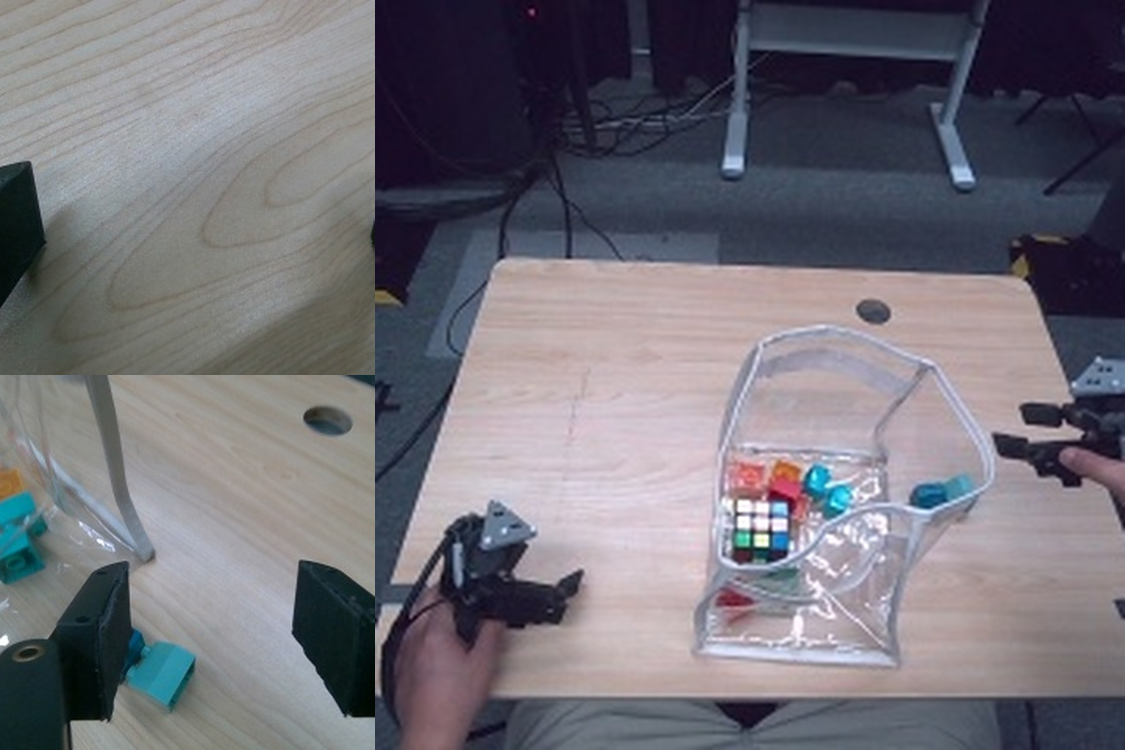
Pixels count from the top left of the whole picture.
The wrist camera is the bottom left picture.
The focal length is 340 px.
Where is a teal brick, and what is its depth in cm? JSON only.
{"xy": [160, 671], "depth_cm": 18.8}
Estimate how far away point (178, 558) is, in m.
0.262
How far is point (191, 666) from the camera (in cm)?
20.9
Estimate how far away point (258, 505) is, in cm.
28.9
